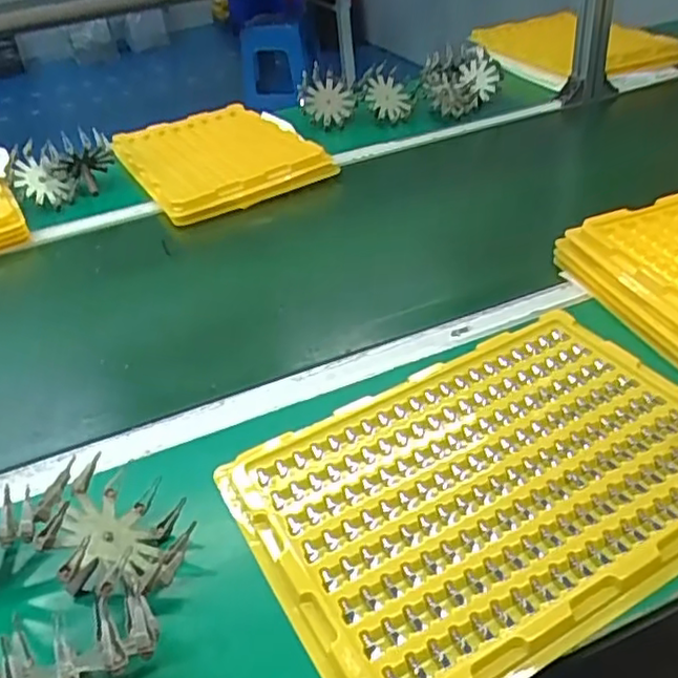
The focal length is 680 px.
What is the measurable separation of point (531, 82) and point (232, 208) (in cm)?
56.1

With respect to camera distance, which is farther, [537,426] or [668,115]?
[668,115]

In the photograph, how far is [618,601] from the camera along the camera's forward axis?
433 millimetres

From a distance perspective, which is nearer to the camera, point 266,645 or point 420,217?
point 266,645

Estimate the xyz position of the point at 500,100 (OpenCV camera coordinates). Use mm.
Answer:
(260, -385, 1089)

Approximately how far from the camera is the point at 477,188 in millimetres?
1042

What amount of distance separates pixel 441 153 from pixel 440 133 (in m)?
0.036

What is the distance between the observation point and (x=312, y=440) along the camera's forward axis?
0.567 meters

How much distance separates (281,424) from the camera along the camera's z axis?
622mm

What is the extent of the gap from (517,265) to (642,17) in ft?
1.442

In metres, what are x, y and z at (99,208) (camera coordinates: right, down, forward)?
(-0.364, -0.198, 1.026)

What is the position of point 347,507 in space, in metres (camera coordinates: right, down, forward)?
(0.007, 0.128, 0.514)

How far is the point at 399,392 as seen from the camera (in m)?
0.597

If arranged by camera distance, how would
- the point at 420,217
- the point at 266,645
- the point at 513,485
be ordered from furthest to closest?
the point at 420,217, the point at 513,485, the point at 266,645

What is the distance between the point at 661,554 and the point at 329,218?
683 mm

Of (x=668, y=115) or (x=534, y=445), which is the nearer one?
(x=534, y=445)

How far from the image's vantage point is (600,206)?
1129 millimetres

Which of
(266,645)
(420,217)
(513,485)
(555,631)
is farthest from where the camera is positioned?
(420,217)

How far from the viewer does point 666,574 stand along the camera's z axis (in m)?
0.445

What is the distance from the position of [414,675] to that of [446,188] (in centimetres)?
76.8

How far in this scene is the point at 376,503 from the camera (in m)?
0.515

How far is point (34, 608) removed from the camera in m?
0.484

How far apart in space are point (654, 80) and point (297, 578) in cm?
104.6
